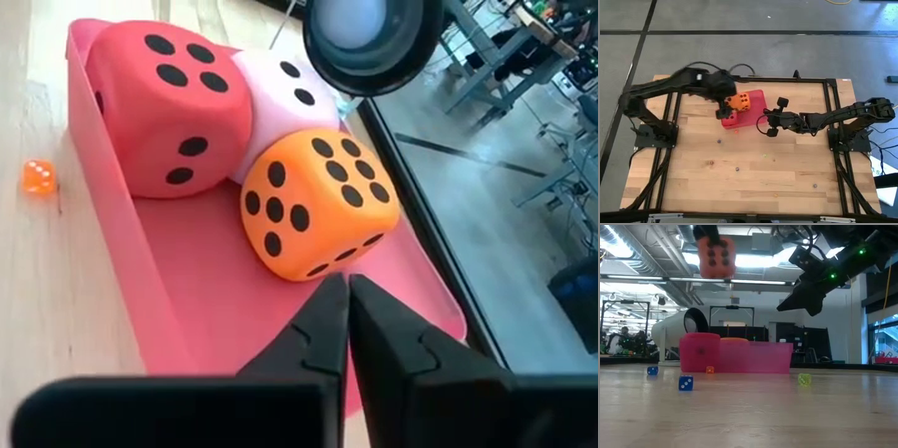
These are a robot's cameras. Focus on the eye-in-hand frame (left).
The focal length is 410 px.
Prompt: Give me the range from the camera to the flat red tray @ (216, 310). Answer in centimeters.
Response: 24.5cm.

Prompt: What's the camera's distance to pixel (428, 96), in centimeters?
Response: 311.6cm.

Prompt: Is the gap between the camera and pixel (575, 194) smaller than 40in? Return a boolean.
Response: False

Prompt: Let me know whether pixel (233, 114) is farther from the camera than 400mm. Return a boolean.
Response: False

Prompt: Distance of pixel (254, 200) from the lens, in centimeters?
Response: 27.5cm.

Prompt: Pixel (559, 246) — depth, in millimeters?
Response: 2747mm.

